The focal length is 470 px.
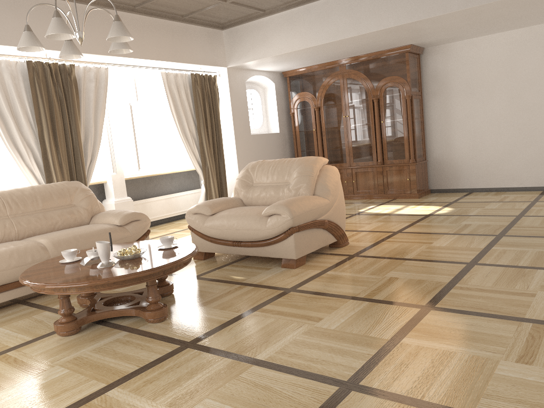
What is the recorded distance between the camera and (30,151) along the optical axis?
5.05 m

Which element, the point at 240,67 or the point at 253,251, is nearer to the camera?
the point at 253,251

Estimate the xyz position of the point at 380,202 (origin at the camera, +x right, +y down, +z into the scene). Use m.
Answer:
(1.67, -0.02, 7.23)

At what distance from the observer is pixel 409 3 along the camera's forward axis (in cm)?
550

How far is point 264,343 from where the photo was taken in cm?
254

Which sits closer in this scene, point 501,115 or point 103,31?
point 103,31

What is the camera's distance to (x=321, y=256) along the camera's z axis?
4.28 metres

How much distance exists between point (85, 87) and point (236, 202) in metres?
2.45

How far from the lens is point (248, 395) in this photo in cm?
202

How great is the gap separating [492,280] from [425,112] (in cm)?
493

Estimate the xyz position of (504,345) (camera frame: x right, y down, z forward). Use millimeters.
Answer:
(1102, 671, 2234)

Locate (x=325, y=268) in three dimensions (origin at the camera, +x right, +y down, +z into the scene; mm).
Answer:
(446, 529, 3894)

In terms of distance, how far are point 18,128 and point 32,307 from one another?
2224 millimetres

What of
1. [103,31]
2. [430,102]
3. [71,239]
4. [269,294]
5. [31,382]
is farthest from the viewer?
[430,102]

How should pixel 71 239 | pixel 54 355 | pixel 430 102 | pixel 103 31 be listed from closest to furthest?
pixel 54 355
pixel 71 239
pixel 103 31
pixel 430 102

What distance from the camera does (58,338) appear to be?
9.59 ft

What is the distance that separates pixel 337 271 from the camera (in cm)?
377

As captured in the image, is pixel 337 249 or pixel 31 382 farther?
pixel 337 249

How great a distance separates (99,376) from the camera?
2350 mm

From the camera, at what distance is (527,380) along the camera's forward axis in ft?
6.30

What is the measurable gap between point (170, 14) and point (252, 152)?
97.5 inches

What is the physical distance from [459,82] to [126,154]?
199 inches

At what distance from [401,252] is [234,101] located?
167 inches
